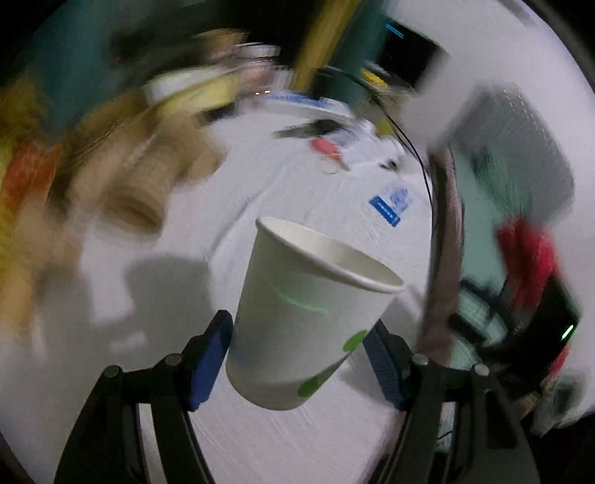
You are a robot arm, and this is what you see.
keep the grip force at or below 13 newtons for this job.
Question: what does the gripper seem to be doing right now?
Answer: it seems to be picking up or moving a paper cup over a table.

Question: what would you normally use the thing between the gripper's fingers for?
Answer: it's normally used for holding drinks.

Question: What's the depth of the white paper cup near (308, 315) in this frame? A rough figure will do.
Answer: It's roughly 3 in from the lens.

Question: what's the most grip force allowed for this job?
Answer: the most allowed is 13 newtons.

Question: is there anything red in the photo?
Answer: yes, there is

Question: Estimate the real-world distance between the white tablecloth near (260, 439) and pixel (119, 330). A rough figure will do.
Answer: About 7 in apart.

